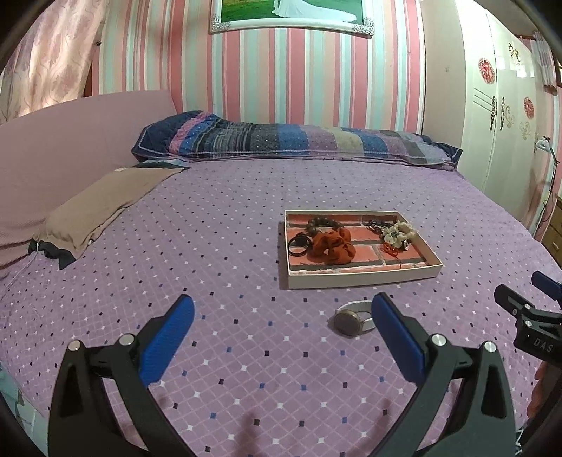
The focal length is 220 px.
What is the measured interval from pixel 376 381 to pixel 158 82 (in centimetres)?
225.2

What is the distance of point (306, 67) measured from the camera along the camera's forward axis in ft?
4.497

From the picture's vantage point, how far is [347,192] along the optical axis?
2.396 feet

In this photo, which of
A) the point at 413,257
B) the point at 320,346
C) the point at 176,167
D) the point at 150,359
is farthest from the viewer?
the point at 176,167

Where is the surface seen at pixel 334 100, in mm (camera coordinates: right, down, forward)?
(436, -1068, 1511)

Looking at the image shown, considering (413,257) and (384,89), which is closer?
(413,257)

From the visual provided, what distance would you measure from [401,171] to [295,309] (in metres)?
1.030

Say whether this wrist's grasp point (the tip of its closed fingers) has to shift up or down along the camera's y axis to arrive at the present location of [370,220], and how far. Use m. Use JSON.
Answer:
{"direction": "up", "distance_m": 0.060}

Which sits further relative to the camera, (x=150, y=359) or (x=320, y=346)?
(x=320, y=346)

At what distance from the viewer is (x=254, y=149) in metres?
1.134

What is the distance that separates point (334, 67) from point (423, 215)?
1476mm

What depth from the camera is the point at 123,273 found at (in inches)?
14.69

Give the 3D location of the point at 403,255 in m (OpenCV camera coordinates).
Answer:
(0.284, 0.058, 0.442)

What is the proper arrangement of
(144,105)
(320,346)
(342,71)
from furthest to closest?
(342,71), (144,105), (320,346)

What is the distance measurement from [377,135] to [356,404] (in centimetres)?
144.0

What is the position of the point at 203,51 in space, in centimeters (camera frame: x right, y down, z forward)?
(-65.5, -151.6, 127.6)

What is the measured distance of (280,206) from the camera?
0.643m

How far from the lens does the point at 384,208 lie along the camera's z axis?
2.083 feet

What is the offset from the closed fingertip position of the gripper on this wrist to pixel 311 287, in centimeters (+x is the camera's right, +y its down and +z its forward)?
(5.3, 6.5, 23.7)

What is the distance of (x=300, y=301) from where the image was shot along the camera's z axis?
1.129 feet

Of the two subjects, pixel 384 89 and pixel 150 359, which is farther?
pixel 384 89

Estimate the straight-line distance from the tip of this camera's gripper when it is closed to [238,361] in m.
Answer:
0.193

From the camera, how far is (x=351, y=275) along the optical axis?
356 millimetres

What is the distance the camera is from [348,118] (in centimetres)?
158.5

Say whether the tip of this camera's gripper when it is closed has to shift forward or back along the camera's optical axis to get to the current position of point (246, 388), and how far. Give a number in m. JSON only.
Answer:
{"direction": "forward", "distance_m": 0.085}

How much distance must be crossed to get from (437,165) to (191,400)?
1.644 metres

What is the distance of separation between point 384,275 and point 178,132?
1.404 m
